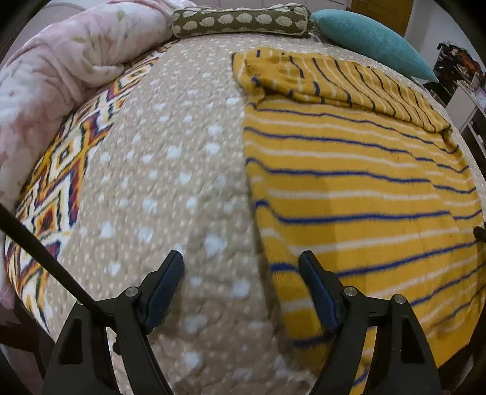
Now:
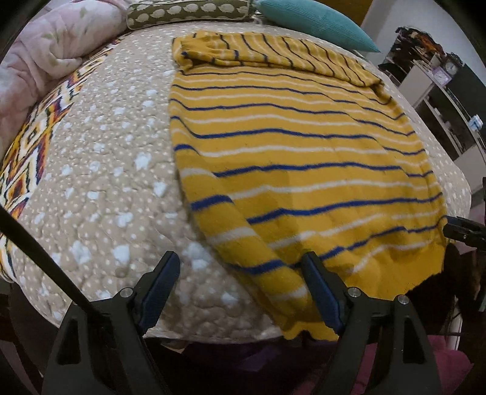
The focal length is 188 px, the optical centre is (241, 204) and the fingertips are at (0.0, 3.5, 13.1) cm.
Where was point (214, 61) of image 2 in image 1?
[291, 94]
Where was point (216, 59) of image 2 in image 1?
[294, 92]
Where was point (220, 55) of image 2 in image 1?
[297, 87]
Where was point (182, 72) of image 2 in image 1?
[254, 106]
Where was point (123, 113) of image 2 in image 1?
[180, 158]
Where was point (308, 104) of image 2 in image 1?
[396, 167]
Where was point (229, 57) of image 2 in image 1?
[309, 91]
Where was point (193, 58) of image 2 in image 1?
[265, 87]
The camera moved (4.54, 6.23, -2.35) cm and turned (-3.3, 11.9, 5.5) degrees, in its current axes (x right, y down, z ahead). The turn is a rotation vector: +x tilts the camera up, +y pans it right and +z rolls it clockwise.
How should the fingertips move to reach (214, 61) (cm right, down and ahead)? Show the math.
Same point in image 1: (291, 94)
Lens distortion: too large to triangulate
Estimated depth ≈ 20.7 cm
Right of the camera ≈ -3.9 cm
Down from the camera ≈ -20.2 cm
Offset = (right, down, depth) - fingertips = (-3.9, -20.2, 20.7) - (0.0, 3.5, 13.1) = (-3.9, -23.7, 7.6) cm
Between the fingers? no
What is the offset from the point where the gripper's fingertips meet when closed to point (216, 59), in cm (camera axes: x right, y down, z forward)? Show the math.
Same point in image 1: (294, 92)
Lens distortion: too large to triangulate
Estimated depth ≈ 20.6 cm
Right of the camera ≈ -3.6 cm
Down from the camera ≈ -20.5 cm
Offset = (right, down, depth) - fingertips = (-3.6, -20.5, 20.6) - (0.0, 3.5, 13.1) = (-3.6, -24.0, 7.5) cm
Between the fingers? no
